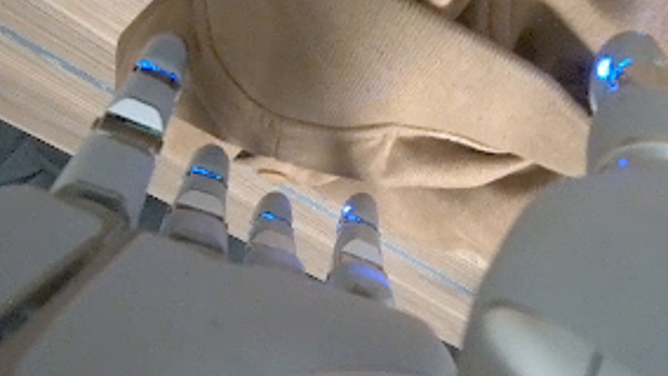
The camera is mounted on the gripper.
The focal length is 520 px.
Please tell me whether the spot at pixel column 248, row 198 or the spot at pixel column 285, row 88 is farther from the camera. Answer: the spot at pixel column 248, row 198
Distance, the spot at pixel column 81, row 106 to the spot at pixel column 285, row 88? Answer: 42.1 centimetres
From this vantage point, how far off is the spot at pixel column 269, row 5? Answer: 17.6 centimetres
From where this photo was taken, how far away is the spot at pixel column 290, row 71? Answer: 18.4 centimetres
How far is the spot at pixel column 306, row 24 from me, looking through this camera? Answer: 17.1 centimetres
